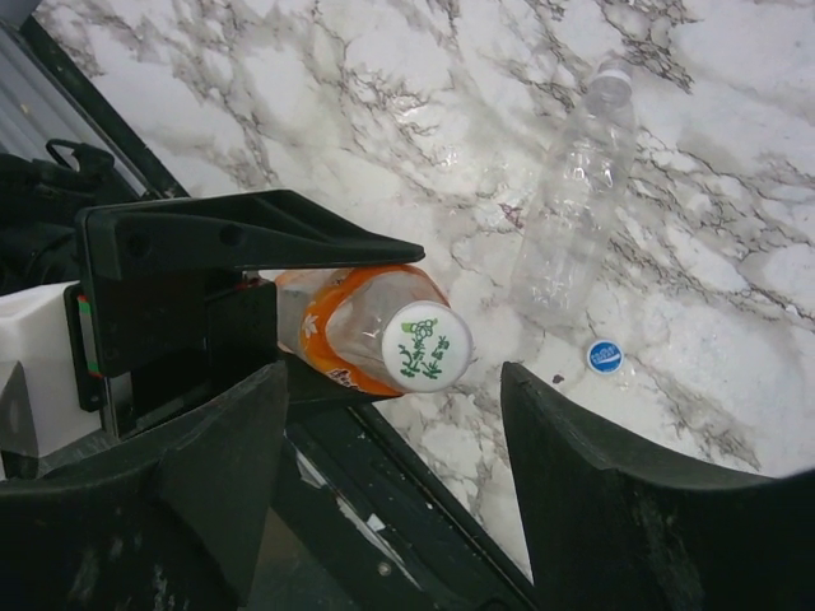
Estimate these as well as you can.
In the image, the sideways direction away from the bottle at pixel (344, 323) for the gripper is right.
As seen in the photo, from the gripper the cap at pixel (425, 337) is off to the right.
